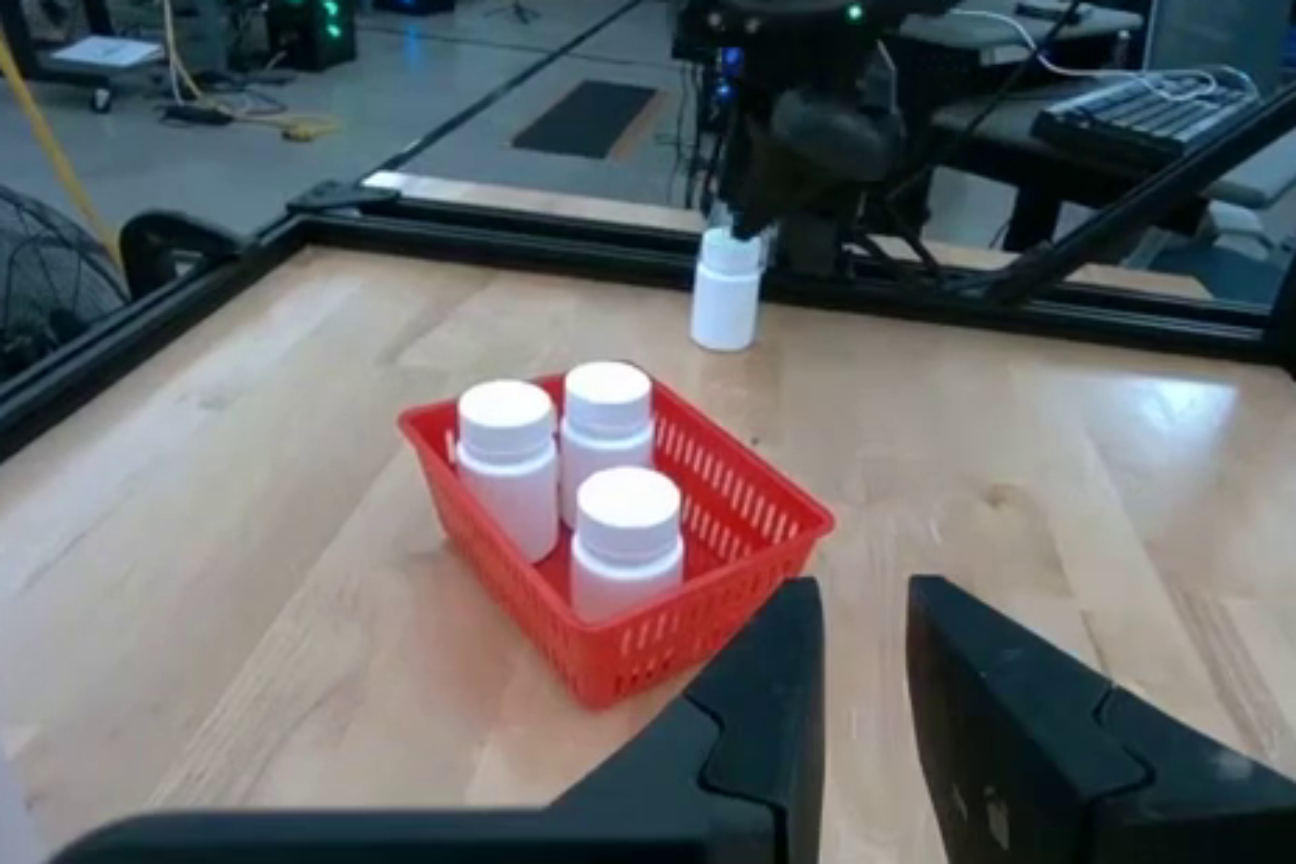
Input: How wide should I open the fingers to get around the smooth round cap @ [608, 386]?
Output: I'd estimate 3.4 centimeters.
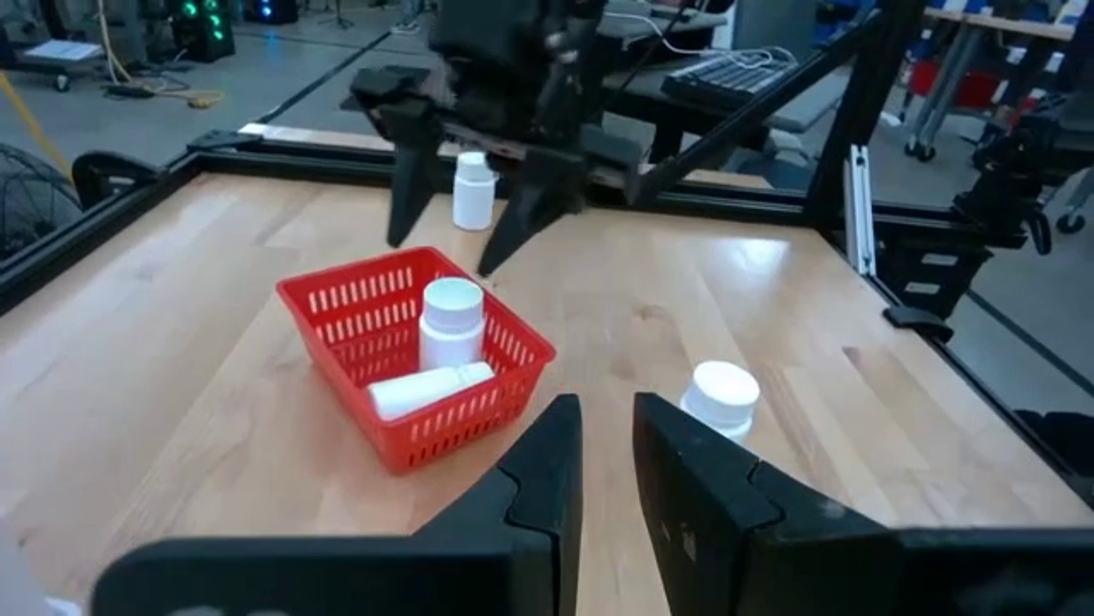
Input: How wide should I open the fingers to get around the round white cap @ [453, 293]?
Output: I'd estimate 3.4 centimeters.
